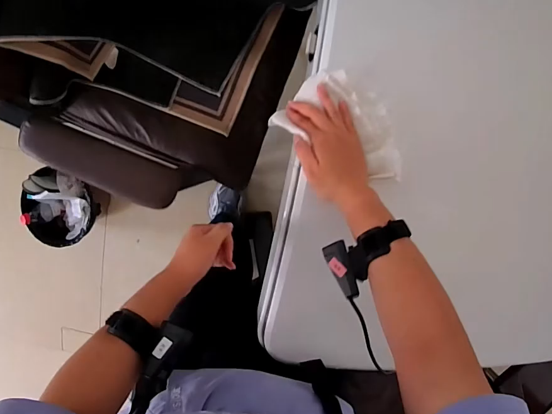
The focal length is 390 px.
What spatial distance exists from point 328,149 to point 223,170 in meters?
0.372

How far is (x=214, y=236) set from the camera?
19.22 inches

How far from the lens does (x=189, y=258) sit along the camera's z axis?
0.456 metres

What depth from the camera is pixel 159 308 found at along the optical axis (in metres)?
0.415

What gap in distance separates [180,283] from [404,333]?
25.6 cm

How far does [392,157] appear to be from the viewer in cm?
50.6

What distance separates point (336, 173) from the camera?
0.470 meters

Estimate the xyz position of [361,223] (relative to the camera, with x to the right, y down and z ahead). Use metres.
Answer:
(0.103, 0.020, 0.461)

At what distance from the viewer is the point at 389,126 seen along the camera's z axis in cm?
50.7

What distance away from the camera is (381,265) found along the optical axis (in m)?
0.411

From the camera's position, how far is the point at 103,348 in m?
0.360

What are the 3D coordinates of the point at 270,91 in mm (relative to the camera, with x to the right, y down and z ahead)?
(-9, -245, 800)

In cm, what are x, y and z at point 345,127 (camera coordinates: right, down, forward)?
(9.3, -10.5, 50.4)

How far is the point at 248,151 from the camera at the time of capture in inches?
32.55
